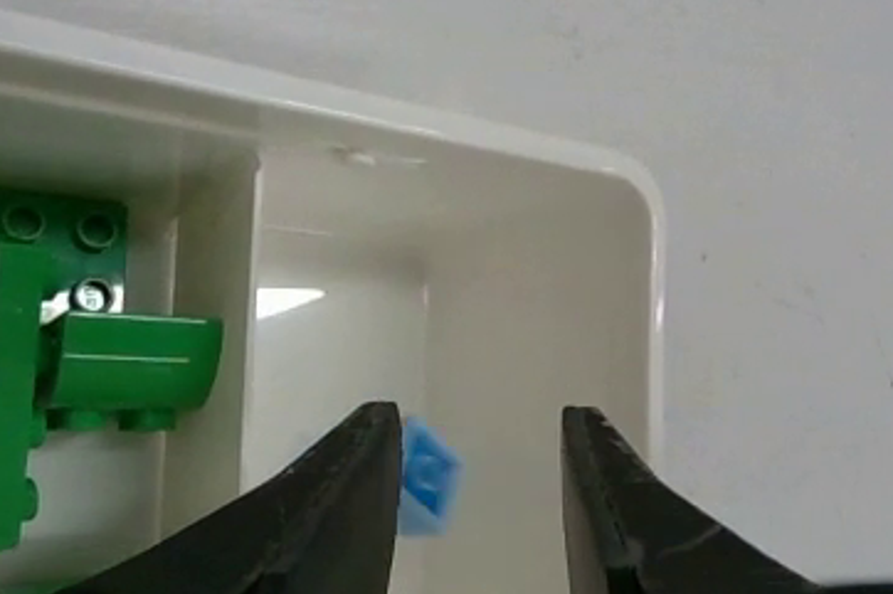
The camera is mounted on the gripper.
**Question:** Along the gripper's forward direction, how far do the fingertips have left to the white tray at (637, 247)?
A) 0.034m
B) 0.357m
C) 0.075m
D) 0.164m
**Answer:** C

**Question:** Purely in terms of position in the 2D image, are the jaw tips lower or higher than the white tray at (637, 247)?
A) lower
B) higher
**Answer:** A

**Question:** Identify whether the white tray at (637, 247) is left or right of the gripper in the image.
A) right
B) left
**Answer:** A

